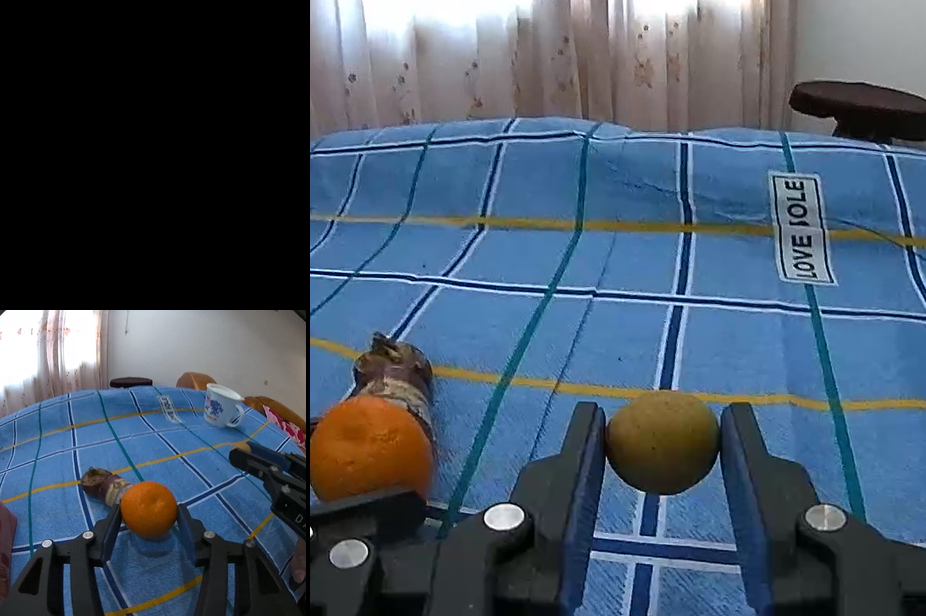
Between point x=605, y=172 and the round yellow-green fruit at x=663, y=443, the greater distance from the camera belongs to point x=605, y=172.
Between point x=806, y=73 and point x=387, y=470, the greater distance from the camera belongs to point x=806, y=73.
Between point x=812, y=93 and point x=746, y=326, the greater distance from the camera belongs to point x=812, y=93.
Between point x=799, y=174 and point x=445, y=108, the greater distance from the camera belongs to point x=445, y=108.
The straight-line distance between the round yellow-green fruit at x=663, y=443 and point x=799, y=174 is 28.3 centimeters.
